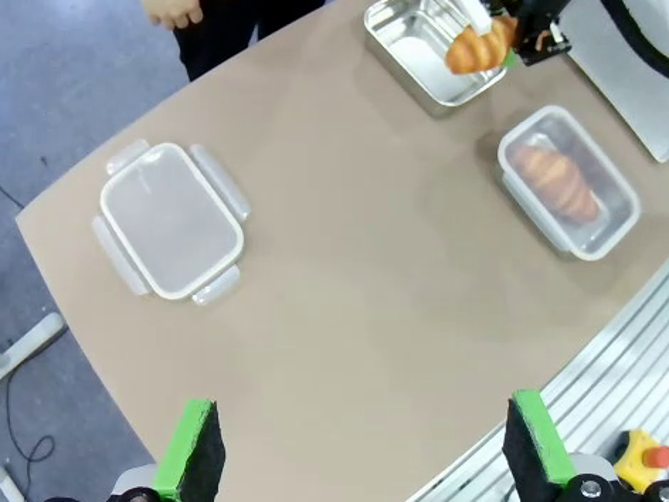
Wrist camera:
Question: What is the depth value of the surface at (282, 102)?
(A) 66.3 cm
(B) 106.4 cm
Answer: (A) 66.3 cm

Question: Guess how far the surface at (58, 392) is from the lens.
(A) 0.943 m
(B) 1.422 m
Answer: (B) 1.422 m

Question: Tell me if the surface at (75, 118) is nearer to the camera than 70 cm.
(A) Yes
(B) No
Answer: (B) No

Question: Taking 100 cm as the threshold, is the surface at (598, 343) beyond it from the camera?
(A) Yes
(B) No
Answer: (B) No

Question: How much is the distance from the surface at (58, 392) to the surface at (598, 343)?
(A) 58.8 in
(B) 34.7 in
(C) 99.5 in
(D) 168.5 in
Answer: (A) 58.8 in

